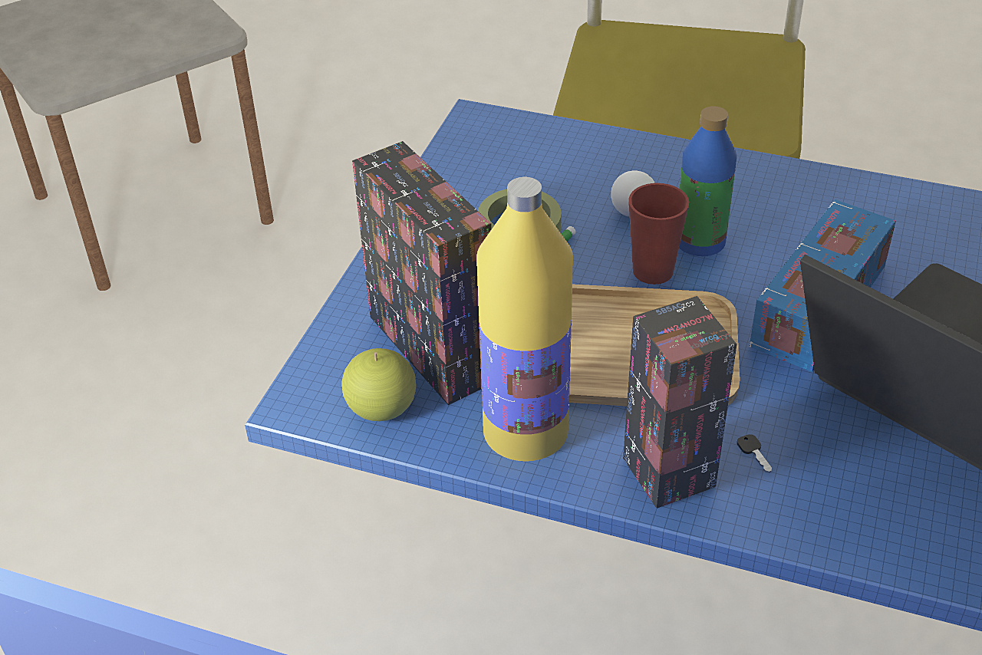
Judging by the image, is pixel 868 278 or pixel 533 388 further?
pixel 868 278

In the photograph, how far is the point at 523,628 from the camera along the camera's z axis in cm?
208.7

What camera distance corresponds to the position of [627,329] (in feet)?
4.754

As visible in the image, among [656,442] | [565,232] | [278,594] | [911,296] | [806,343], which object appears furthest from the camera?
[278,594]

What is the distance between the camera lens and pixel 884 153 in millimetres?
3007

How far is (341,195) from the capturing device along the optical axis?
9.624 ft

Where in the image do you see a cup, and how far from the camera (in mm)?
[656, 232], 1446 mm

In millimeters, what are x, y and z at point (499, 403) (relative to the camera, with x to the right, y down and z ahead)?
(8, 74, 1270)

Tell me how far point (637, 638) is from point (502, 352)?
997mm

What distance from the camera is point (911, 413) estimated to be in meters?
1.301

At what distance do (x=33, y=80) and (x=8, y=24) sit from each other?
0.238m

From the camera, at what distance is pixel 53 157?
120.73 inches

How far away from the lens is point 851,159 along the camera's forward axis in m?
2.991

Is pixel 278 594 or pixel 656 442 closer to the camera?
pixel 656 442

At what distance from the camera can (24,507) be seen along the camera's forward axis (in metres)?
2.293

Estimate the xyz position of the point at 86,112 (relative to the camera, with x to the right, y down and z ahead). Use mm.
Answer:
(-995, -529, 3204)

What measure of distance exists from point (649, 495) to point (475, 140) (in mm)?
637

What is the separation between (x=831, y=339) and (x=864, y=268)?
0.552 ft
